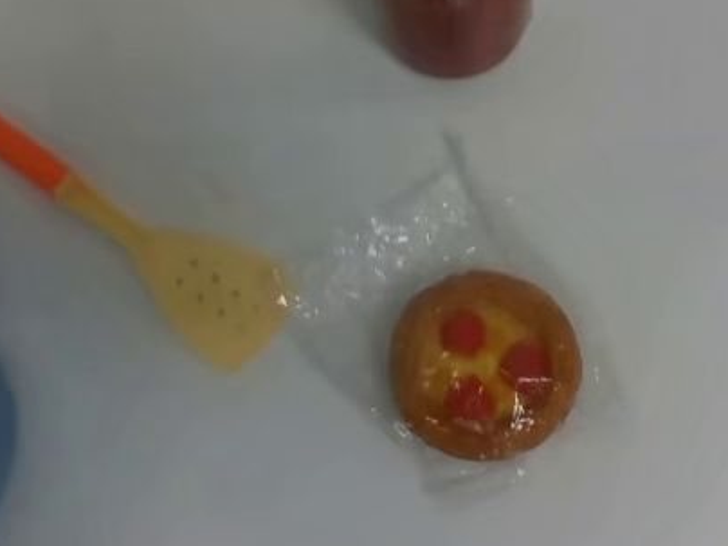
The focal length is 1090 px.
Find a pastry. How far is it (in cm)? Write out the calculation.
Pixel: (485, 363)
Opposite edges: (391, 365), (581, 365)
Size in pixels = 581 − 391 = 190 px
Actual size ≈ 7.1 cm
Depth = focal length × actual size ÷ size in pixels = 1090 × 7.1 ÷ 190 = 40.7 cm
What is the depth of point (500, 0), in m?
0.394
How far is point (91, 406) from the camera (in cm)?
44.6
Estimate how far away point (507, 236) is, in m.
0.452
